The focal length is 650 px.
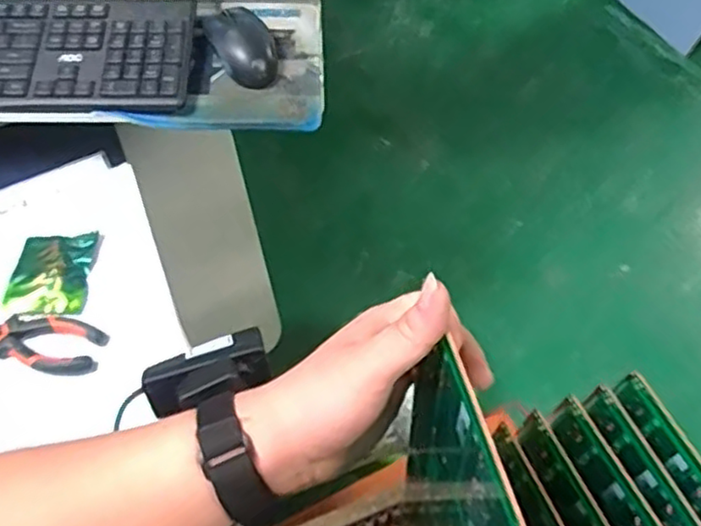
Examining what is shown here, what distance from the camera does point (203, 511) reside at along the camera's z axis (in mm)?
342

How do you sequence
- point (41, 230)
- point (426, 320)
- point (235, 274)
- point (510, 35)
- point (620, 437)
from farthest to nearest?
1. point (510, 35)
2. point (235, 274)
3. point (41, 230)
4. point (620, 437)
5. point (426, 320)

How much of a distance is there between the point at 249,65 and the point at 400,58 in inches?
59.79

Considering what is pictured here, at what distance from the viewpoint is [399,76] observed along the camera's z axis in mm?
2014

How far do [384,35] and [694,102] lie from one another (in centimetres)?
97.1

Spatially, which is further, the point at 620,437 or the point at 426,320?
the point at 620,437

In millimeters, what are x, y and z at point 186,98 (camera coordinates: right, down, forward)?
(-162, -164, 614)

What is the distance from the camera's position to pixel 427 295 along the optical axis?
0.311 meters

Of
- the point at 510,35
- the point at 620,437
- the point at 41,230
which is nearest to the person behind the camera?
the point at 620,437

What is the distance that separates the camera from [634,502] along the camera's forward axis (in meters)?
0.501

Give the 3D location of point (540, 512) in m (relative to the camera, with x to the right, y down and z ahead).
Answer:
(0.130, 0.168, 0.499)

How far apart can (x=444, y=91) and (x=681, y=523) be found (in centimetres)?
166.7

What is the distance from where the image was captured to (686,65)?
80.57 inches

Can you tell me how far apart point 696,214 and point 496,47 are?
788 millimetres

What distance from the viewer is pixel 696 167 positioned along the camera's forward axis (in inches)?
74.21

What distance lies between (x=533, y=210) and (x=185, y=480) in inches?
62.21

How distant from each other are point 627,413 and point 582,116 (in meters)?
1.595

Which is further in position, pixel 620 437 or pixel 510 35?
pixel 510 35

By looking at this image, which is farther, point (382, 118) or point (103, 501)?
point (382, 118)

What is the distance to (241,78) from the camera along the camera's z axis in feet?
2.097

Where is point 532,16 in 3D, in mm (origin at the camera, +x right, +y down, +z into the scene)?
(623, -858, 2178)

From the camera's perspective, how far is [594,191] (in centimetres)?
181.2

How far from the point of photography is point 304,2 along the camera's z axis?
69.6 cm
